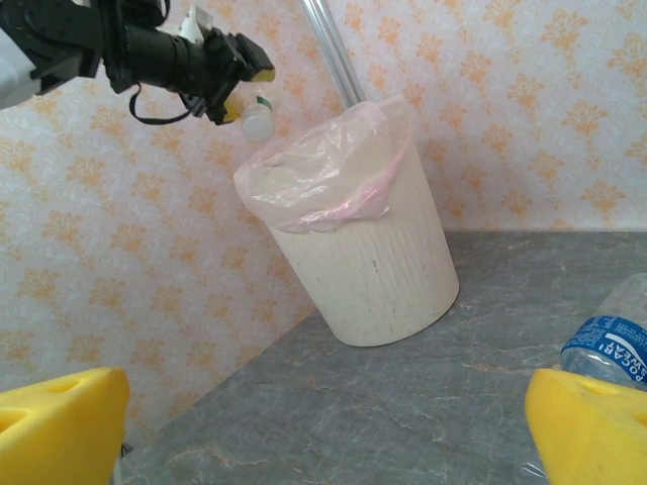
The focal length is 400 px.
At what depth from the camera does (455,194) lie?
81.6 cm

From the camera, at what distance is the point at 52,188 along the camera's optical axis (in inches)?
23.70

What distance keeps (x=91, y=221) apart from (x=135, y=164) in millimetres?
118

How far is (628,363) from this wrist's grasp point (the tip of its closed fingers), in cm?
32.4

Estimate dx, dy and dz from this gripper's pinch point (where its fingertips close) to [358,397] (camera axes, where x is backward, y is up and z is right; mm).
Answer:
(-389, -159, 37)

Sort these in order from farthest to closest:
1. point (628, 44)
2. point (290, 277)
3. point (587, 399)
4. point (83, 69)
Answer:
1. point (290, 277)
2. point (628, 44)
3. point (83, 69)
4. point (587, 399)

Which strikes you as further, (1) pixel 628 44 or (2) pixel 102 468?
(1) pixel 628 44

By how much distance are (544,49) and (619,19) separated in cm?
9.1

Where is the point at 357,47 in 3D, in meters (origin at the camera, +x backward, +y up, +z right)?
(-0.819, 0.398, 0.062)

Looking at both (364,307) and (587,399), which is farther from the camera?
(364,307)

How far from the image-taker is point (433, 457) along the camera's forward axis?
0.363m

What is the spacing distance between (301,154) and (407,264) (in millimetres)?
196

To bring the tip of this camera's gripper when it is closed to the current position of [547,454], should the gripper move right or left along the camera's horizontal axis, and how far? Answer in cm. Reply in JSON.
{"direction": "right", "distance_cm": 4.8}

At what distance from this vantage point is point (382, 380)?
1.609ft

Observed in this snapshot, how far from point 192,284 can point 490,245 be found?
0.536 m

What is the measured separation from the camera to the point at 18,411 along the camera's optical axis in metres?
0.070

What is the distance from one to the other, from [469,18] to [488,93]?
0.391 ft

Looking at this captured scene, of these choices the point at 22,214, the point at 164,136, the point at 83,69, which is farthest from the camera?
the point at 164,136

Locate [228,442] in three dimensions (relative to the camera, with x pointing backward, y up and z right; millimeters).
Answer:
(-515, -266, -129)

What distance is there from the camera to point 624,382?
11.99 inches

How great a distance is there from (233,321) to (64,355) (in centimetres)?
27.4

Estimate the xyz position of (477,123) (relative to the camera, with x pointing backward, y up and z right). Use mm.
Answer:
(-695, 204, 265)

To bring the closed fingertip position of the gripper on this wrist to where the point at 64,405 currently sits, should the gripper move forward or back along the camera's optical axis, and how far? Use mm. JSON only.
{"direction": "back", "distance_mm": 21}

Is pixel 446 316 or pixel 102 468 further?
pixel 446 316

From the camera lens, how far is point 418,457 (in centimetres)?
37.0

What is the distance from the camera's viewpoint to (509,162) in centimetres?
68.5

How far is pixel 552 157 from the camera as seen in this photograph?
0.620m
